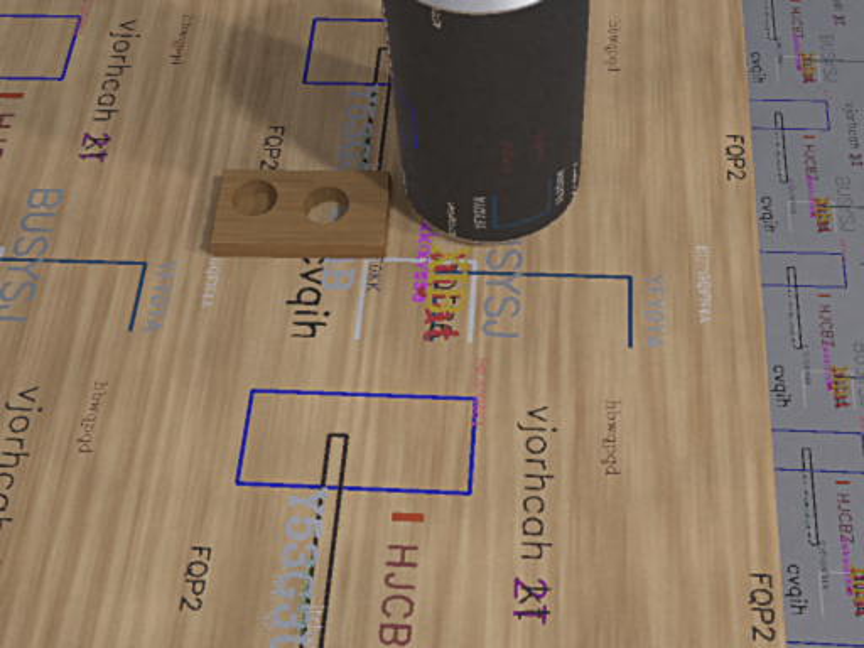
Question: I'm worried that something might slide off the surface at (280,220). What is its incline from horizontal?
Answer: 0 deg

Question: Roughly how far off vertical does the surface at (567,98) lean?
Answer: 0 deg

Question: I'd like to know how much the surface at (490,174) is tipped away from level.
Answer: 90 deg

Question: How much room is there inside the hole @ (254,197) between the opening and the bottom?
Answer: 8 millimeters

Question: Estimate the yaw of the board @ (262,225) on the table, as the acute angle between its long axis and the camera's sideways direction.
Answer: 3 deg

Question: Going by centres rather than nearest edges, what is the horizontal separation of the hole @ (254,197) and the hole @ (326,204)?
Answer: 27 millimeters

